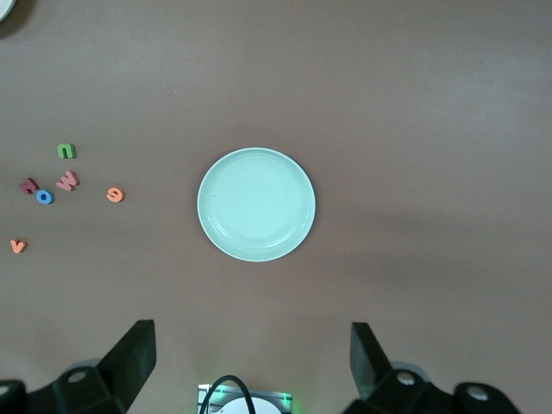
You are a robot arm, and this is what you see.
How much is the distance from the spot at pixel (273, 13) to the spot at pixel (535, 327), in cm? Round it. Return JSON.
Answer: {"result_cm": 75}
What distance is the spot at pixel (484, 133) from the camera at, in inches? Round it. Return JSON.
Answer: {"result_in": 22}
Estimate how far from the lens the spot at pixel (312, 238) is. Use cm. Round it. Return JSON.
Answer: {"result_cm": 60}
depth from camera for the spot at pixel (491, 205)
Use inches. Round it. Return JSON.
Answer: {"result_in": 23}
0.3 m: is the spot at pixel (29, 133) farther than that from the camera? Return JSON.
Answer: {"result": true}
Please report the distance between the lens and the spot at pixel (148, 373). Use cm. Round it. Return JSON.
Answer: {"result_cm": 14}
